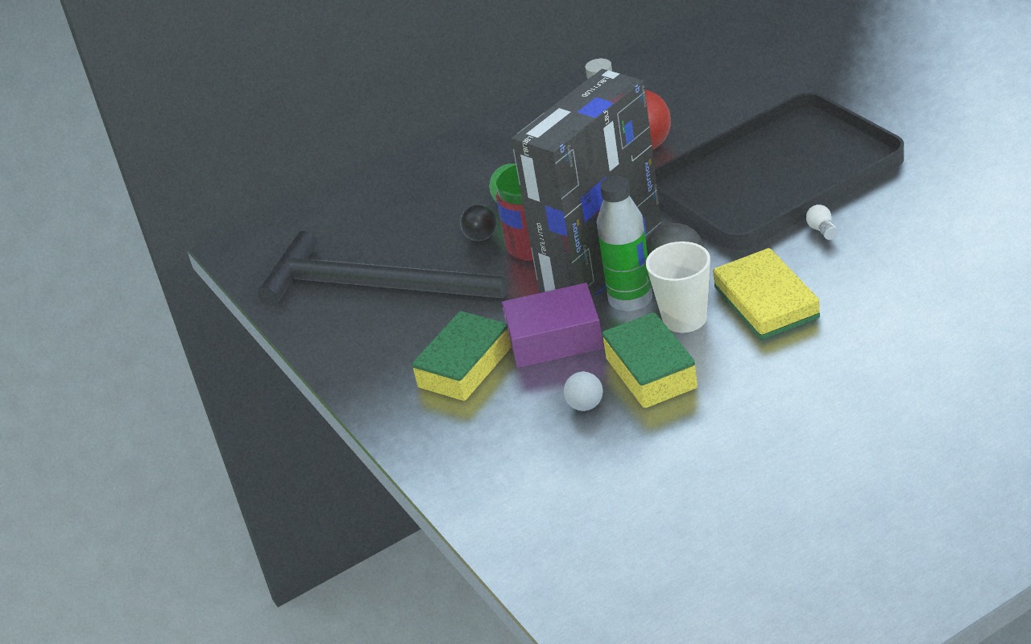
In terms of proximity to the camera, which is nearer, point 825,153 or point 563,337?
point 563,337

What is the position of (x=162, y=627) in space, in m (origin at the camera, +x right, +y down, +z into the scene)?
(-0.550, 0.476, 2.672)

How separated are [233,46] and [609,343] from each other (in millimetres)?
702

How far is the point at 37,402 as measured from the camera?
3167 millimetres

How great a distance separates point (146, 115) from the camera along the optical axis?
7.031 ft

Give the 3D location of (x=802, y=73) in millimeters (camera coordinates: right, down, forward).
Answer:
(367, -317, 2191)

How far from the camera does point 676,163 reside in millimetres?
2050

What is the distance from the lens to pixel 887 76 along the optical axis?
7.068ft

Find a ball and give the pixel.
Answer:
(478, 222)

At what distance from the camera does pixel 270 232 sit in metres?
2.094

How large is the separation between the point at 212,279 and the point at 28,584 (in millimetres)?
993

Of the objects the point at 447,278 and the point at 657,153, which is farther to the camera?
the point at 657,153

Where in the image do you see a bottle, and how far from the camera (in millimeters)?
(623, 247), 1813 millimeters

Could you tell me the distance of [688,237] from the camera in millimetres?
1852

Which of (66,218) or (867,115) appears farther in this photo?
(66,218)

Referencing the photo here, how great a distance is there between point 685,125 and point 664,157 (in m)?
0.071

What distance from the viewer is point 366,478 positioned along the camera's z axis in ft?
8.652

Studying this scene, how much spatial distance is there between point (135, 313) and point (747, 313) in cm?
182.2

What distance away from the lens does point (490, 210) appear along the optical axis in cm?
199.5
